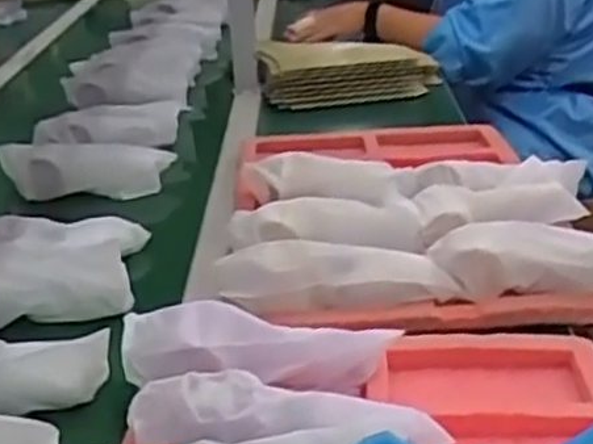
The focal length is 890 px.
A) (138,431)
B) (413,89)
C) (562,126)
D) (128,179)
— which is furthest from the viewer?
(562,126)

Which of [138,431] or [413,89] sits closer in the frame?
[138,431]

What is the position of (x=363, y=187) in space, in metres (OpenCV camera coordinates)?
(0.068, -0.035, 0.898)

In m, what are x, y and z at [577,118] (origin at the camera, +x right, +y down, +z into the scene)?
(0.502, -0.184, 1.566)

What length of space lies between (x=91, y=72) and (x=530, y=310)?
0.862 meters

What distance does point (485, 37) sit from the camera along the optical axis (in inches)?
56.76

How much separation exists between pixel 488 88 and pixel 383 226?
30.55 inches

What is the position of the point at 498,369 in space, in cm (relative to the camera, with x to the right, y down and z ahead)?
(15.4, 11.3, 67.2)

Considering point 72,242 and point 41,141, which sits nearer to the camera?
point 72,242

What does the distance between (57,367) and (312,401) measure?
0.716ft

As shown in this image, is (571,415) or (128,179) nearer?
(571,415)

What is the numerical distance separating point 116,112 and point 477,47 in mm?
605

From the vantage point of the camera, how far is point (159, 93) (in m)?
1.327

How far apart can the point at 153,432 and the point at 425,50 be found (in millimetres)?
990

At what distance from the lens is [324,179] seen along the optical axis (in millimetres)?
910

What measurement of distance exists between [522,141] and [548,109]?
7.2 centimetres

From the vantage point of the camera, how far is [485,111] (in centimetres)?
156.8

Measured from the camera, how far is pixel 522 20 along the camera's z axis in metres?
1.458

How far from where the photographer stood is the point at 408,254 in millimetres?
782

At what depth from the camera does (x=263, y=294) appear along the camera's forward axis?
2.414 feet

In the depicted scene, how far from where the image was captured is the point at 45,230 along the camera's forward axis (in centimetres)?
86.6

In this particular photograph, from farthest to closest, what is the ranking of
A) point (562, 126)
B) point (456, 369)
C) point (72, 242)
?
1. point (562, 126)
2. point (72, 242)
3. point (456, 369)

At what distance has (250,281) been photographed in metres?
0.734
